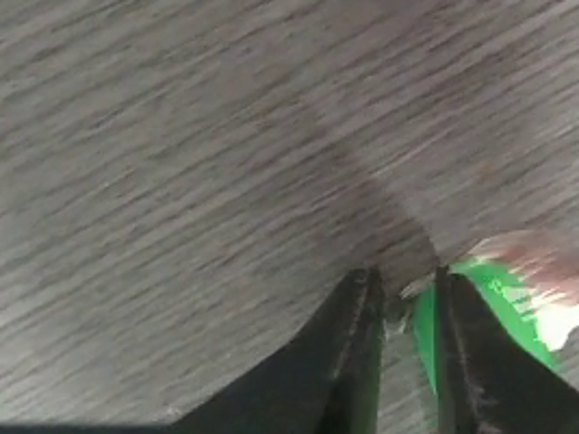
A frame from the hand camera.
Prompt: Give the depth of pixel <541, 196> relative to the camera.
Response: 5.9 in

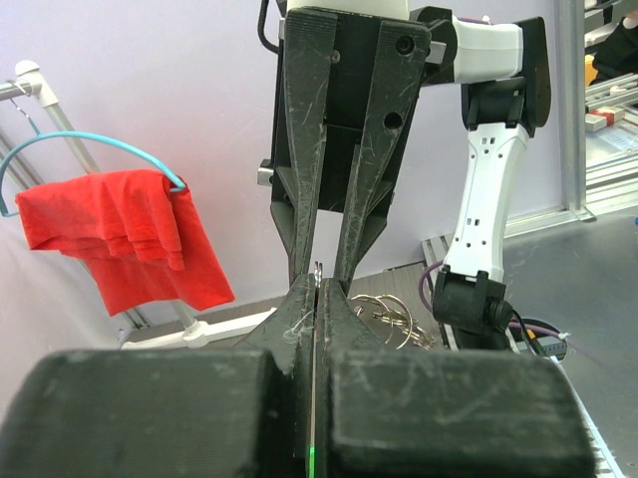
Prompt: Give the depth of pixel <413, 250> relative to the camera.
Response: 32.9 in

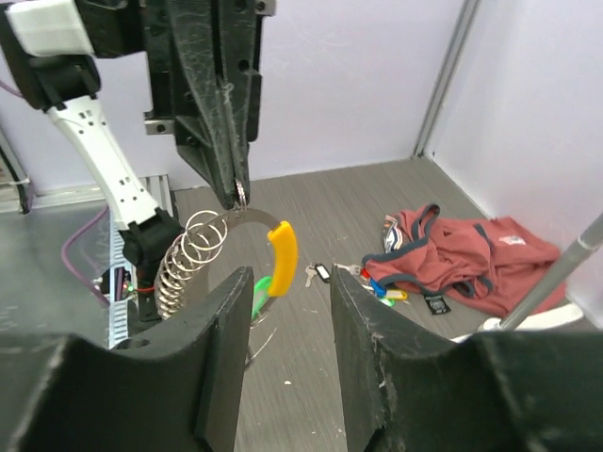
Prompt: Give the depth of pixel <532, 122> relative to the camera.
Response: 30.1 in

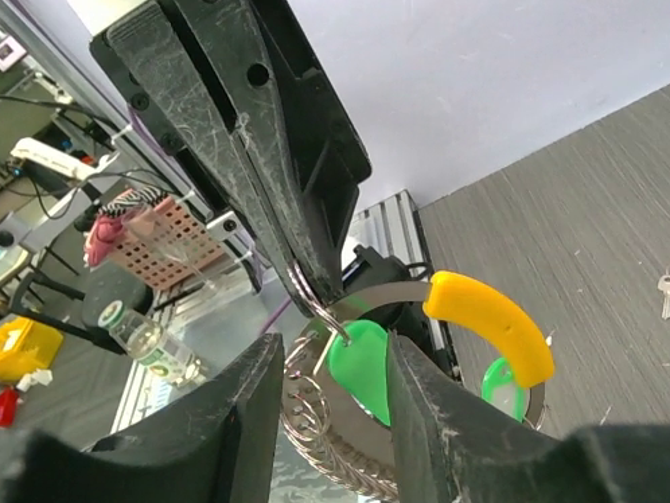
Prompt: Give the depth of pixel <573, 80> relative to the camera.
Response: 30.1 in

